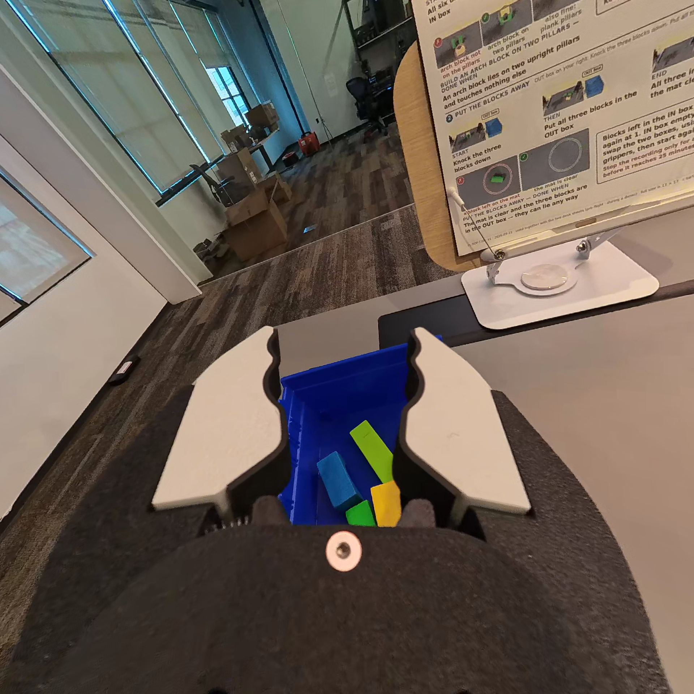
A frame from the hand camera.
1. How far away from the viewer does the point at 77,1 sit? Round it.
3.1 metres.
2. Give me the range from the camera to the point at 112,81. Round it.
3.3 metres.
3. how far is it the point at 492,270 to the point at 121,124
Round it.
4.6 metres.
